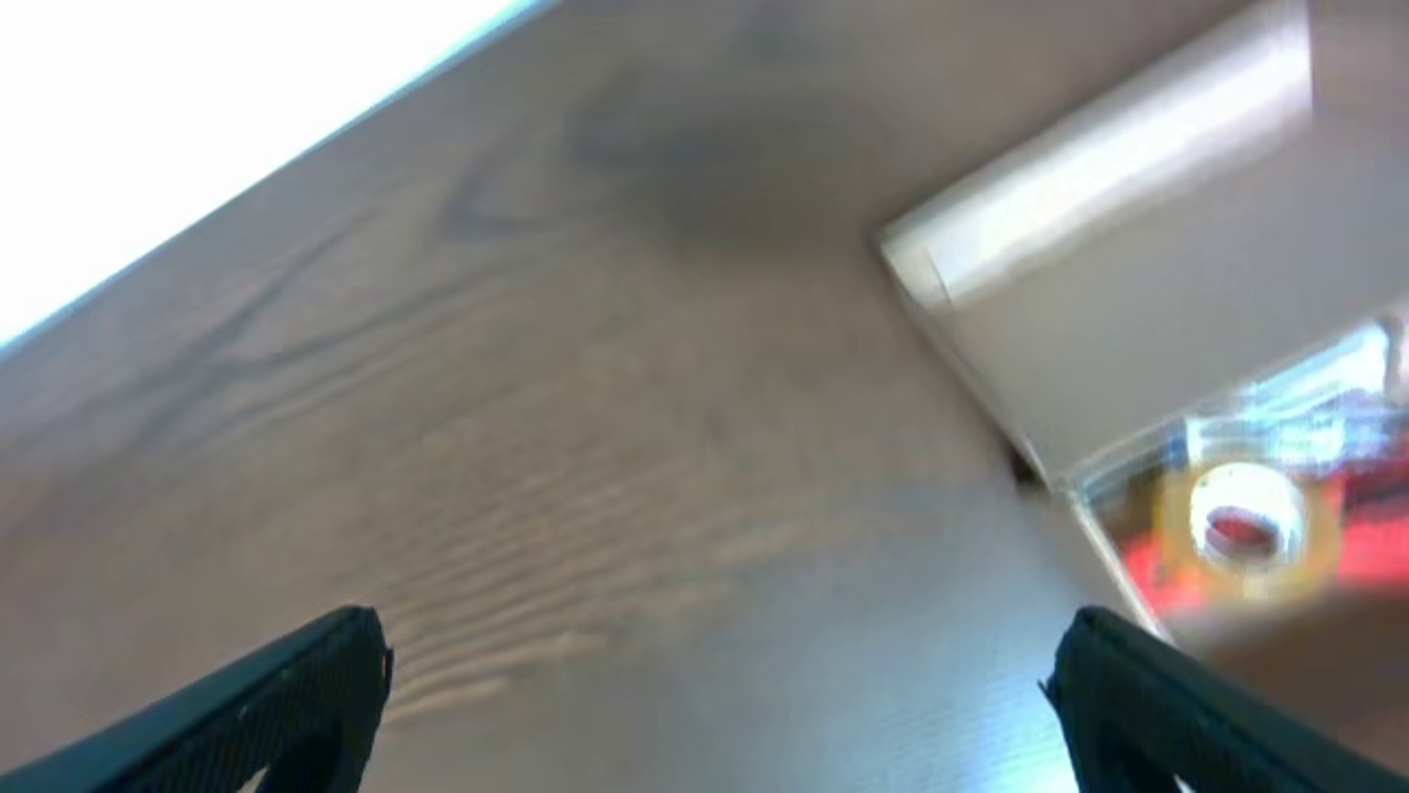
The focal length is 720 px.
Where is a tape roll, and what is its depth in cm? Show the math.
Position in the image: (1244, 518)
Edges: (1249, 461), (1249, 600)
Size in pixels = 600 - 461 = 139 px
Real size ≈ 6.0 cm
Distance from the camera = focal length · real size / size in pixels = 720 · 6.0 / 139 = 31.1 cm
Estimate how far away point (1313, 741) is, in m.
0.063
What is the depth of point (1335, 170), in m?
0.314
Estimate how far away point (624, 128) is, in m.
0.403
